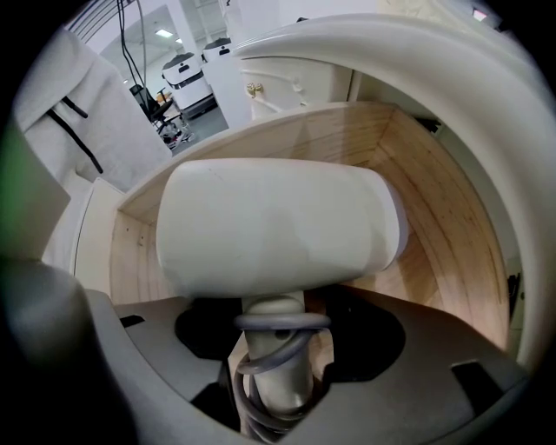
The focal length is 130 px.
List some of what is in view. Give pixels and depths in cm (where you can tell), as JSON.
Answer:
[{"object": "cream-white hair dryer", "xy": [279, 226], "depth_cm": 5.7}, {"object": "open wooden drawer", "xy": [453, 216]}]

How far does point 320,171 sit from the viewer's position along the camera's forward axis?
0.07 meters

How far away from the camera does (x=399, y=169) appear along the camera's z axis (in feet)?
0.34

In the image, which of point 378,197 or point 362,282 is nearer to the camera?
point 378,197

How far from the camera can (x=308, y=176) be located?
0.213ft

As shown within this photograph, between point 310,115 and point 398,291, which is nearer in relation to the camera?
point 310,115

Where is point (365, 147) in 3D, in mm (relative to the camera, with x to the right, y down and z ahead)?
(85, -76, 112)

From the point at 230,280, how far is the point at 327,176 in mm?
72

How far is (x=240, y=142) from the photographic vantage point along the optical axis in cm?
7.3

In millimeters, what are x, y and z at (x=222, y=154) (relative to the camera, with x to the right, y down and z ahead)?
(-39, -43, 74)

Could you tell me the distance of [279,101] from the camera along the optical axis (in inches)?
6.53

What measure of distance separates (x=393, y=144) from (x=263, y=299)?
17.1 centimetres

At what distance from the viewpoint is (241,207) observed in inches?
2.11

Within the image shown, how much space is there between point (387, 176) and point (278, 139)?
0.417 ft

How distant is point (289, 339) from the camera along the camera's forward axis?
61 millimetres

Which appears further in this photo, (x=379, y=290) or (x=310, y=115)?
(x=379, y=290)

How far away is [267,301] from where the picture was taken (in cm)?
6.5

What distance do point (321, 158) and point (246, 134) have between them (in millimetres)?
70
